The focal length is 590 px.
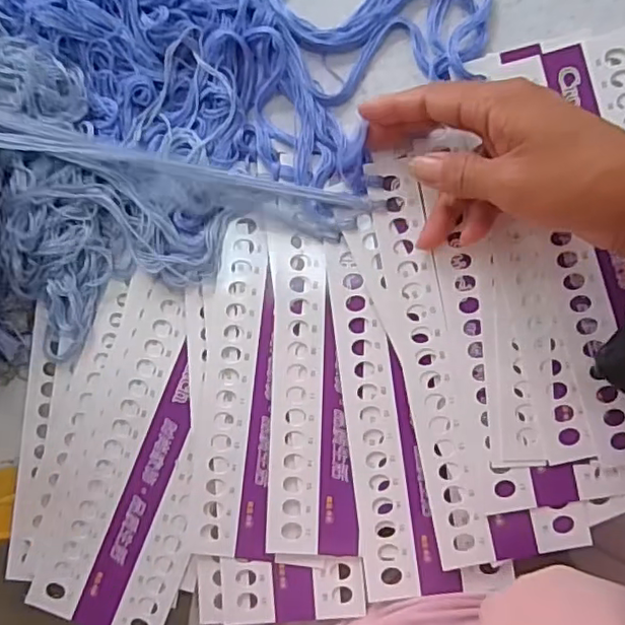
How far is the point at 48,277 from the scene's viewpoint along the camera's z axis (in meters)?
0.376

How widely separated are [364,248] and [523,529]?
0.187 meters

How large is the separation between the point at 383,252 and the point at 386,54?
0.126 meters

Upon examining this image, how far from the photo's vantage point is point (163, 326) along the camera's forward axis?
37.4cm

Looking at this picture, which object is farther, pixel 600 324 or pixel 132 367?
pixel 132 367

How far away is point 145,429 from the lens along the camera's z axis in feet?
1.209

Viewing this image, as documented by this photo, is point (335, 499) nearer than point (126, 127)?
Yes

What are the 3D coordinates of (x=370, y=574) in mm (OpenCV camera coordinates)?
(34, 154, 340)

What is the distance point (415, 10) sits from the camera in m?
0.370

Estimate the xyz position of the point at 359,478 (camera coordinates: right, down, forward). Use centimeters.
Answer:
(2.8, 9.9, 34.6)

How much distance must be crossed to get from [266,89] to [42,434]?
26.1 cm

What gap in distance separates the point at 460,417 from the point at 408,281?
0.086 m

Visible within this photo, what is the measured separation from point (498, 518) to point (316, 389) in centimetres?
12.9

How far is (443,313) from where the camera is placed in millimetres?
349

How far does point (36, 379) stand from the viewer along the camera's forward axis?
1.264 feet

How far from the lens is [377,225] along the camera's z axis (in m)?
0.358

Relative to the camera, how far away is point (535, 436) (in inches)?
13.06

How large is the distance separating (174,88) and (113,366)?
17.9 cm

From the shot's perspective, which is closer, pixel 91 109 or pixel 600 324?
pixel 600 324

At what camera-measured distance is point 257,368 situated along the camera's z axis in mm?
362

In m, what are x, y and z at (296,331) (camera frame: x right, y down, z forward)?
(-0.009, 0.012, 0.361)
